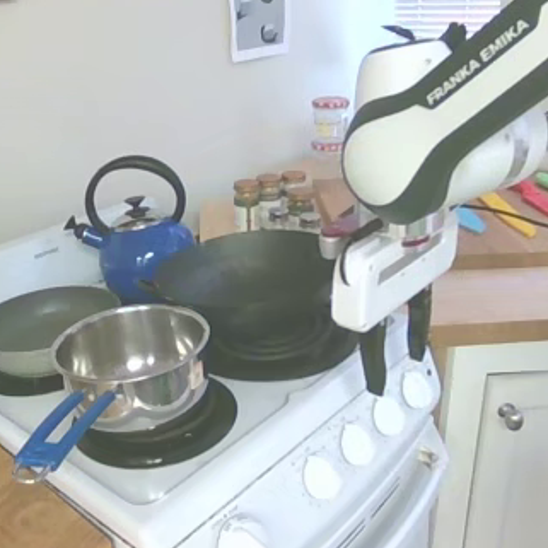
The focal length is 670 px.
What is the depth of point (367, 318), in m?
0.633
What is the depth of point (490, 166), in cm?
51.9
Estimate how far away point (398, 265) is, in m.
0.664
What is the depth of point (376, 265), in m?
0.626
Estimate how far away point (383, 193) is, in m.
0.511
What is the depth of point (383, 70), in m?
0.597
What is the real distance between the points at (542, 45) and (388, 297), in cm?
30.3
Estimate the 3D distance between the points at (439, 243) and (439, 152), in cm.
26.8
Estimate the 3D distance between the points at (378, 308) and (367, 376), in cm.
9.8
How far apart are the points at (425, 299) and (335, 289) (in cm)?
15.4
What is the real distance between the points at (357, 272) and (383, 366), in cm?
13.0
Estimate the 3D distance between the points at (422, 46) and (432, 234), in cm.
20.8
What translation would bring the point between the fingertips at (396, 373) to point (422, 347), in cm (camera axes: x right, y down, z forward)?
3.3, -2.6, 1.3
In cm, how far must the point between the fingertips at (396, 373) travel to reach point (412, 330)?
5.3
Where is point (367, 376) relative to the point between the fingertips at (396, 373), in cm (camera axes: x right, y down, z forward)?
-4.1, -0.3, -3.5
